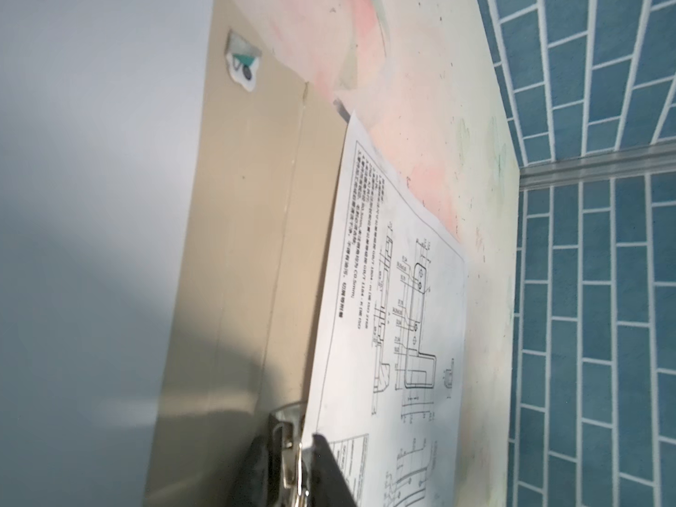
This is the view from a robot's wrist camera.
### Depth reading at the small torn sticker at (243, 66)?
0.090 m

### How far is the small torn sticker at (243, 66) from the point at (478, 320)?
0.349 m

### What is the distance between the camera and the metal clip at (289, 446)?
0.091 m

